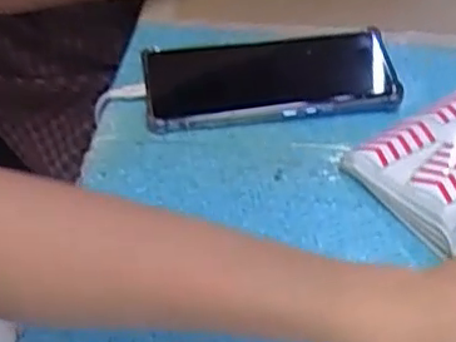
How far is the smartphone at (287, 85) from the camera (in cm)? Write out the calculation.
Opposite edges: (144, 90), (394, 67)
Actual span across the line of sight ~ 17.4 cm
Apparent span = sqrt((394 - 144)**2 + (90 - 67)**2) = 251 px
Focal length ~ 720 px
Distance from the camera = focal length * actual span / apparent span = 720 * 17.4 / 251 = 49.9 cm
